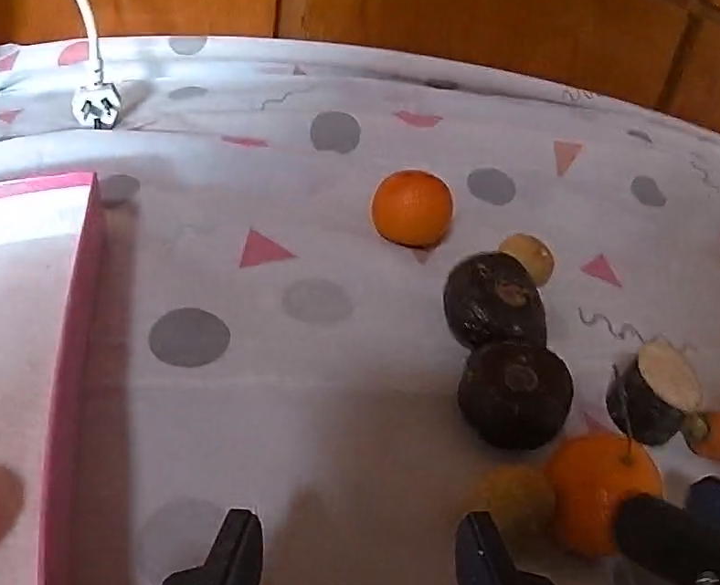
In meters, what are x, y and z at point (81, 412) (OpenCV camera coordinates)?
(-0.093, 0.038, 0.167)

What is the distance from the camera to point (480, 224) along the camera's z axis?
310 mm

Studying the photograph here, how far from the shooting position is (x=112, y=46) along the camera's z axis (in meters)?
0.392

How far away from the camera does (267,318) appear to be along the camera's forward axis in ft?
0.717

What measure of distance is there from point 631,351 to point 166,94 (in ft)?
1.178

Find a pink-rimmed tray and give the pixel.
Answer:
(83, 325)

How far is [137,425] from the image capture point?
6.63 inches

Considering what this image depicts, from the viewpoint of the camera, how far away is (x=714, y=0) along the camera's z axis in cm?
43.8

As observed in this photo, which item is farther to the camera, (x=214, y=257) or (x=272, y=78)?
(x=272, y=78)

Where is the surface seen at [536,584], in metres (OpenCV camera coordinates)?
(0.031, 0.049, 0.084)

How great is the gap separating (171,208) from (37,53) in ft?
0.850

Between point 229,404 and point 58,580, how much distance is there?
0.085 meters

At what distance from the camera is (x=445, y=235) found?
29.3 centimetres

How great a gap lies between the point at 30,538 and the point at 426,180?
22.5cm

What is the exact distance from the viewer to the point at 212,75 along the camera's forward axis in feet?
1.362

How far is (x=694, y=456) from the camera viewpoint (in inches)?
7.89

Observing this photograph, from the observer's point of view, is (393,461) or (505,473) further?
(393,461)
